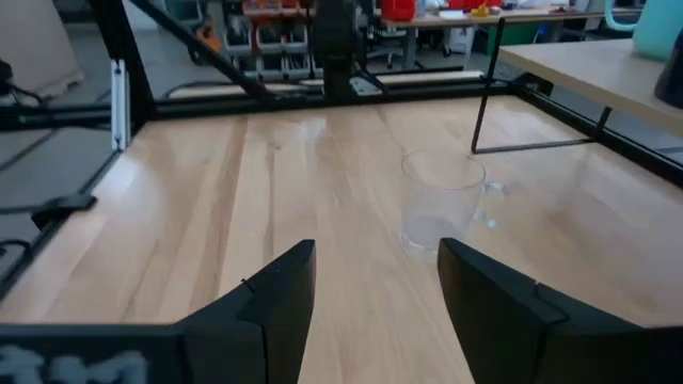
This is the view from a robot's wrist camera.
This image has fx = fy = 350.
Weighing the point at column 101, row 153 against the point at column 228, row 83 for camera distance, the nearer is the point at column 101, row 153.
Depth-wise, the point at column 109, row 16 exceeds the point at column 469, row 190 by 24.7cm.
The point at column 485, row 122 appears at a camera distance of 59.2cm.
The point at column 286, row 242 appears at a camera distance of 34.8cm.
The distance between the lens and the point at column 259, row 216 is 38.4cm.
